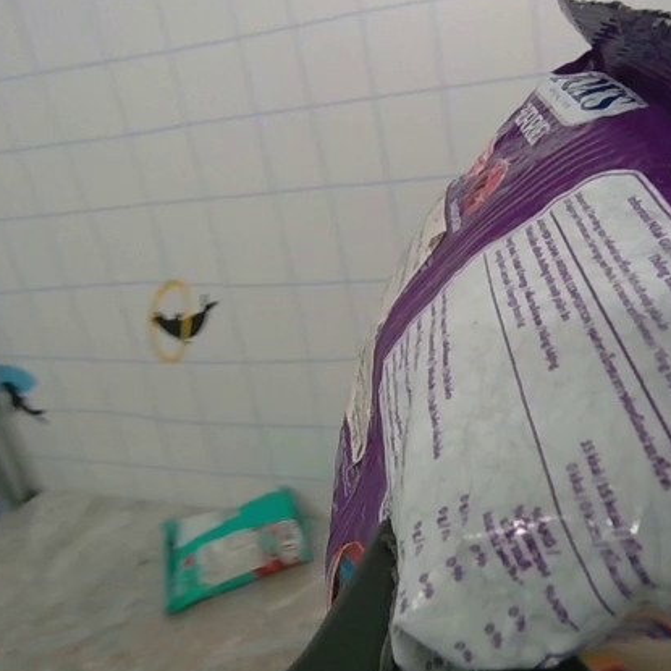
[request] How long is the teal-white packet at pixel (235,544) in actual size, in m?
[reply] 0.145m
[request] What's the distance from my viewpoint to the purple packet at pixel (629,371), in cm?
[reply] 6.7cm
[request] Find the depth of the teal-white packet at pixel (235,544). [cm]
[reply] 64.8cm
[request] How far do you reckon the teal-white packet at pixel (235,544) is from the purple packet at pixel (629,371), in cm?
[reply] 65.9cm
